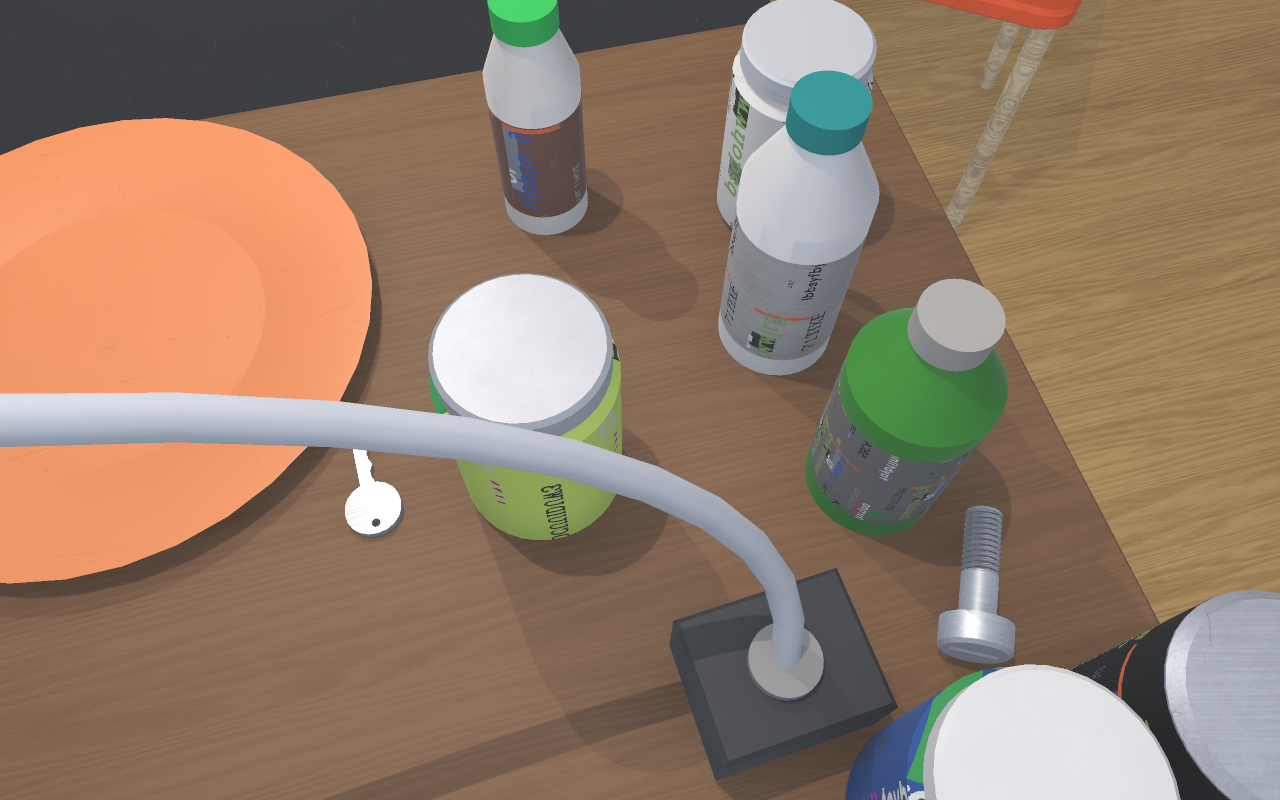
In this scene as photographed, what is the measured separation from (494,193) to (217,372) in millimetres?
173

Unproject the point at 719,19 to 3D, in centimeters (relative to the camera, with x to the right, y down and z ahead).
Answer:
(6.3, -30.3, 73.9)

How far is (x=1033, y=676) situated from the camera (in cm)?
27.9

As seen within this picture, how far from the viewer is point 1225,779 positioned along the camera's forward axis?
10.85 inches

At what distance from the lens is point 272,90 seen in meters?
0.689

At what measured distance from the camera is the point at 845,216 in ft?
1.195

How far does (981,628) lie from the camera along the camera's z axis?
0.374 meters

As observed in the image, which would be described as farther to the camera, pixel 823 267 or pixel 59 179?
pixel 59 179

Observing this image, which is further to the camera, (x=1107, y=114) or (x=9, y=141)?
(x=1107, y=114)

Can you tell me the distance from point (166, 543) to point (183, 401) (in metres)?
0.237

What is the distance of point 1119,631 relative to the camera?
40.5cm

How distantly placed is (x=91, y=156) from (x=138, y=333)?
120mm

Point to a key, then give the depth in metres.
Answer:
(372, 502), 0.425 metres

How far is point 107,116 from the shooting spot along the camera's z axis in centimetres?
67.3

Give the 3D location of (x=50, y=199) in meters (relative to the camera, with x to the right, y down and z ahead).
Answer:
(-0.318, -0.108, 0.500)

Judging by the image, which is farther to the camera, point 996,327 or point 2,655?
point 2,655

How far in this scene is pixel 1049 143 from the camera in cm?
163.5

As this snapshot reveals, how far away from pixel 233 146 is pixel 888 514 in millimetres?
399
